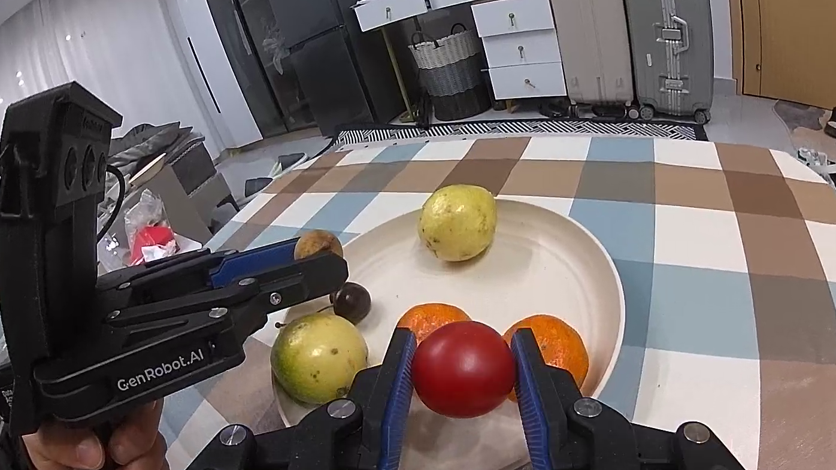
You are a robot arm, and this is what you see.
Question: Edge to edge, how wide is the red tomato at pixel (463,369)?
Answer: About 32 millimeters.

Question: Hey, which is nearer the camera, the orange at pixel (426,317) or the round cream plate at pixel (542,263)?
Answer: That would be the orange.

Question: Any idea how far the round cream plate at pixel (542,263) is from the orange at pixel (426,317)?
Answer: About 96 millimeters apart.

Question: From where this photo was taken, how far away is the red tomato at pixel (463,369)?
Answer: Looks like 105 millimeters.

